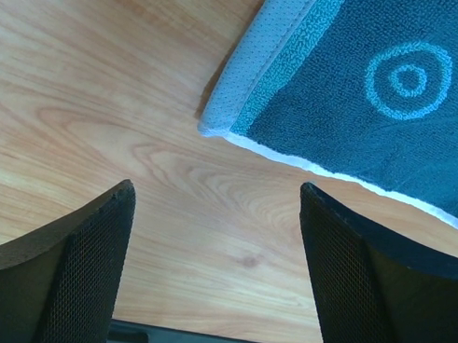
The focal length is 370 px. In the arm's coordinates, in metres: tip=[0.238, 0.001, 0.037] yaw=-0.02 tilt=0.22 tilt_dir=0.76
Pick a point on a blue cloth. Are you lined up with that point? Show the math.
Blue cloth: pixel (383, 90)
Spot straight below the gripper: (206, 142)
Offset right in the picture ≈ 0.081 m
Offset up in the picture ≈ 0.026 m
Picture right, in the arm's axes = (cos(yaw), sin(yaw)) = (cos(-0.02), sin(-0.02)) = (1.000, -0.020)
Picture up, in the arm's axes = (-sin(yaw), cos(yaw)) = (0.020, 1.000)
Move = offset right × picture right + offset up × picture up = 0.081 × (1.000, -0.020) + 0.026 × (0.020, 1.000) = (0.082, 0.024) m
Target = tip + move = (0.238, 0.001) + (0.082, 0.024) = (0.320, 0.025) m
Length of the move = √(0.082² + 0.024²) = 0.085 m
Lined up (within 0.02 m)? 0.085 ≥ 0.02, so no
